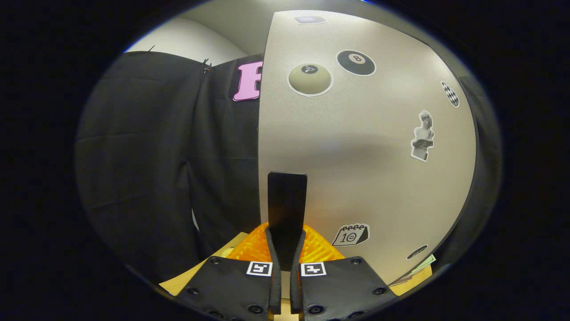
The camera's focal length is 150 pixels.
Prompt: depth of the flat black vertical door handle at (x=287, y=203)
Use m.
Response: 0.099 meters

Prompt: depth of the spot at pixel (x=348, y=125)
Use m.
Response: 0.114 meters

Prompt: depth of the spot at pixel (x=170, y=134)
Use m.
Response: 0.523 meters

